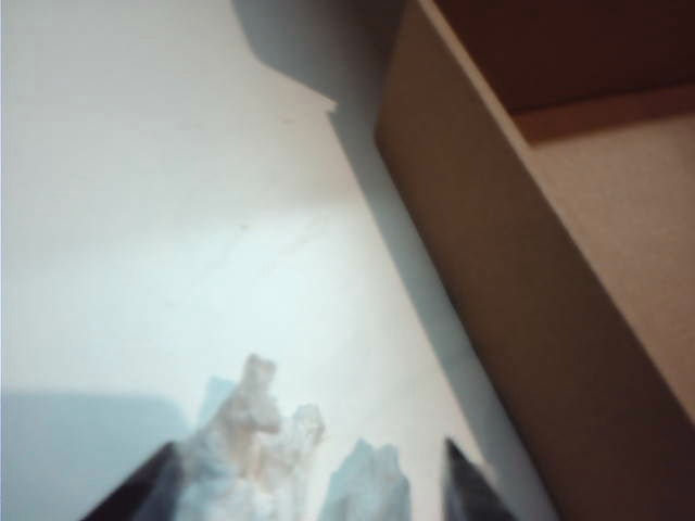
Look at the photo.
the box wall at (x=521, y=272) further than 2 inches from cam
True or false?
True.
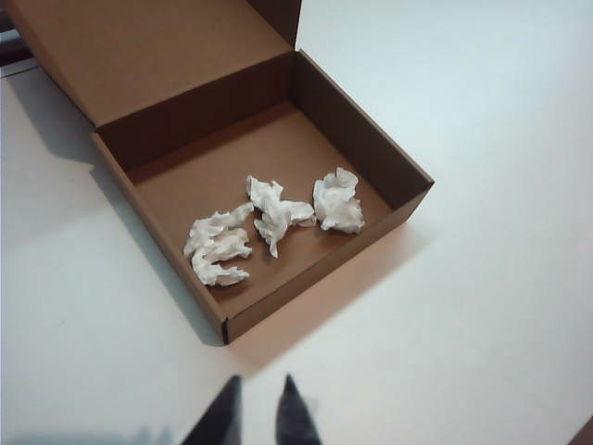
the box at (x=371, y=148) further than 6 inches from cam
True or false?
True.
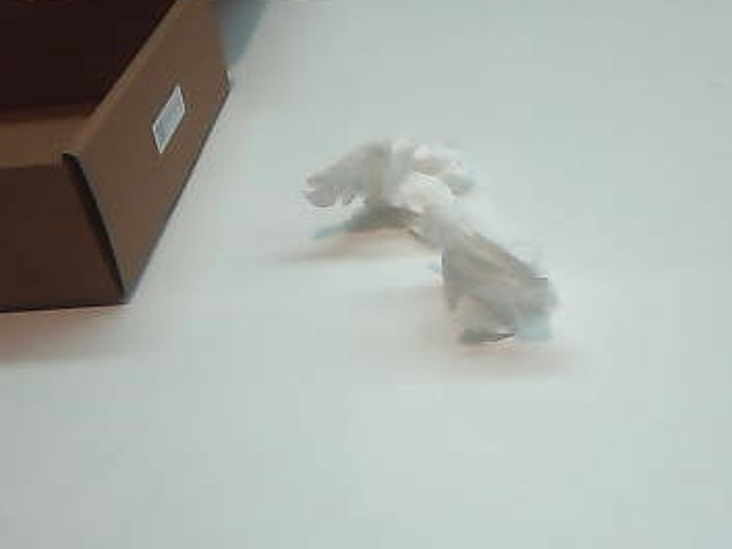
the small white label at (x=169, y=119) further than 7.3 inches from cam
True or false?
True.
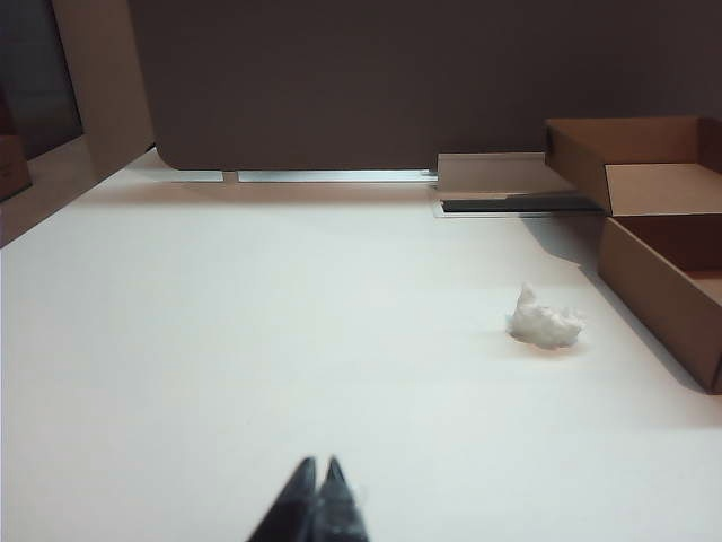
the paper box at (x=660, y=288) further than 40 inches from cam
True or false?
False.
